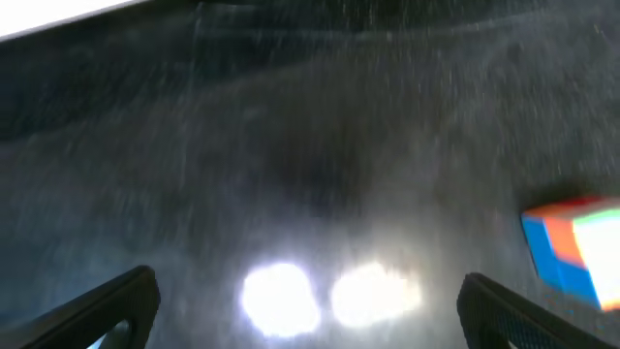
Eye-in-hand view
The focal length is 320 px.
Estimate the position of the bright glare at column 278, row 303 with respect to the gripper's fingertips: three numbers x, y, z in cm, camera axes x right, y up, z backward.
(-2.3, -6.6, -14.3)
